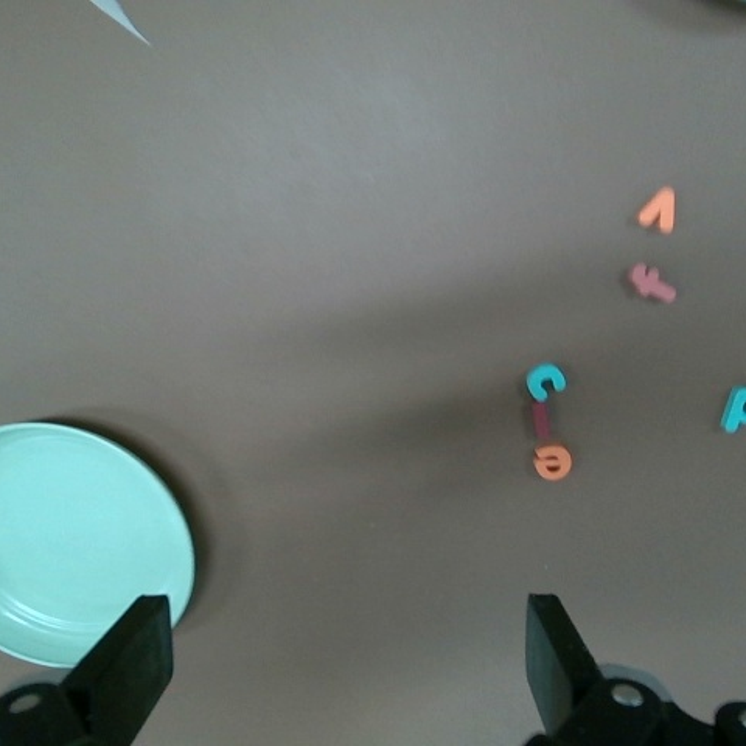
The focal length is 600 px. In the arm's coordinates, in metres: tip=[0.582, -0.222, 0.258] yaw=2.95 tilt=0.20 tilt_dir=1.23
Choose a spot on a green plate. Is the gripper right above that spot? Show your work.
Green plate: pixel (47, 527)
Where the gripper would land: (383, 363)
Offset right in the image ≈ -0.254 m
Offset up in the image ≈ -0.121 m
Image right, in the arm's axes = (cos(yaw), sin(yaw)) = (cos(2.95), sin(2.95)) = (-0.982, 0.190)
Image up, in the arm's axes = (-sin(yaw), cos(yaw)) = (-0.190, -0.982)
Move = offset right · image right + offset up · image up = -0.254 · (-0.982, 0.190) + (-0.121) · (-0.190, -0.982) = (0.272, 0.071) m
Target = tip + move = (0.582, -0.222) + (0.272, 0.071) = (0.854, -0.151) m
Length of the move = √(0.272² + 0.071²) = 0.281 m
Lined up (within 0.02 m)? 0.281 ≥ 0.02, so no
